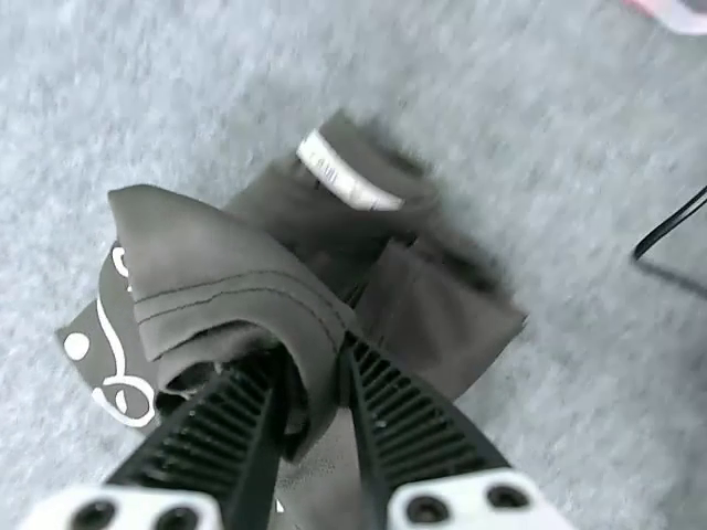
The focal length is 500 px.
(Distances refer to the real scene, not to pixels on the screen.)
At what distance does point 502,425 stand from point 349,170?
0.135 metres

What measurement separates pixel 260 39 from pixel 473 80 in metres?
0.107

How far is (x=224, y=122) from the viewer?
252mm

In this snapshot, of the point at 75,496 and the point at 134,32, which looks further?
the point at 134,32

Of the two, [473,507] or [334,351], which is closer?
[473,507]

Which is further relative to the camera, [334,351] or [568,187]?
[568,187]

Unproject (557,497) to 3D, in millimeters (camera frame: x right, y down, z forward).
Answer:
(97, 106, 226)

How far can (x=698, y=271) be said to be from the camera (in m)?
0.227

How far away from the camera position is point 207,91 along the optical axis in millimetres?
254

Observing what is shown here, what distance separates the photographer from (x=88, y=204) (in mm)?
256

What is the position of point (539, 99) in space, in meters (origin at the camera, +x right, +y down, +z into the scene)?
(0.094, -0.076, 0.238)

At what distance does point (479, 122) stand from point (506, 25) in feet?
0.157

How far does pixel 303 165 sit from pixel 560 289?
131 mm

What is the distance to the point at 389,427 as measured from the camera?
0.092m

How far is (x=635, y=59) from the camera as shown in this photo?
0.773 feet

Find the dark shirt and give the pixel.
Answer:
(425,320)

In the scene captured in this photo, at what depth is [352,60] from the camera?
0.816 feet

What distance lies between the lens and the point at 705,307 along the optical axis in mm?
226
